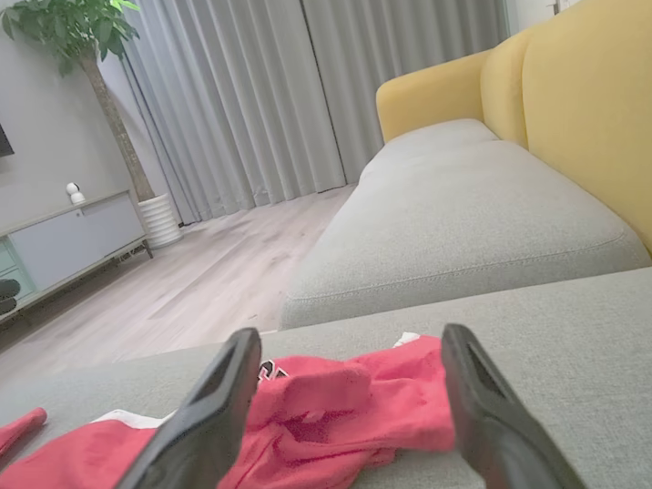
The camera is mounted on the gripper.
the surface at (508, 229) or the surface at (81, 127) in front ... the surface at (508, 229)
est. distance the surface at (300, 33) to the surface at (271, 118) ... 68 cm
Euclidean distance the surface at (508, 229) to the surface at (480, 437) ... 64 cm
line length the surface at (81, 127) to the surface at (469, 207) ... 338 cm
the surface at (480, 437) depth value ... 8 cm
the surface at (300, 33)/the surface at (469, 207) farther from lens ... the surface at (300, 33)
